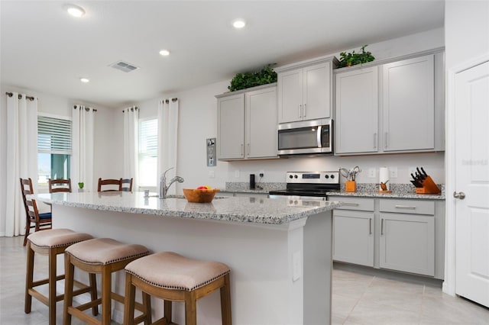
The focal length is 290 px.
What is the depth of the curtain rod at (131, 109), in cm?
605.5
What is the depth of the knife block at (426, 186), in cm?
289.2
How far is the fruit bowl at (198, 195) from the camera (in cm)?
176.1
